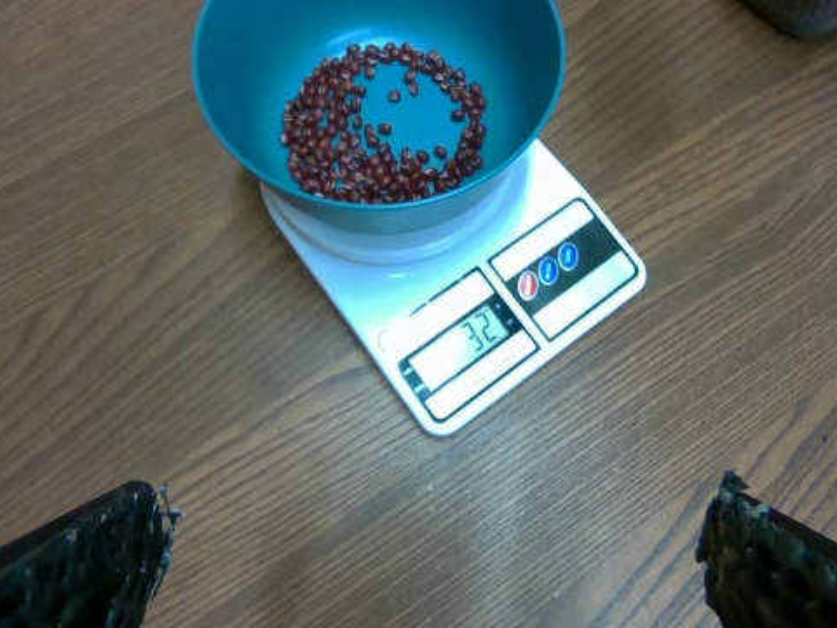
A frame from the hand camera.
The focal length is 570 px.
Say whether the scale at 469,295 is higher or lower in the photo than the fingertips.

Higher.

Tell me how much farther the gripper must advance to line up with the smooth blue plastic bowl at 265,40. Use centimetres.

25.5 centimetres.

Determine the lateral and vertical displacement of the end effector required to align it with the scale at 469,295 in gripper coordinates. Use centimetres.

Right by 1.6 centimetres; down by 5.2 centimetres.

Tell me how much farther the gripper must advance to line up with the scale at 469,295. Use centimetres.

20.7 centimetres.

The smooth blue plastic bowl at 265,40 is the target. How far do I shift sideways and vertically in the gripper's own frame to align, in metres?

Left by 0.091 metres; up by 0.072 metres.

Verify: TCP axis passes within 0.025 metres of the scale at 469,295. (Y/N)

N.

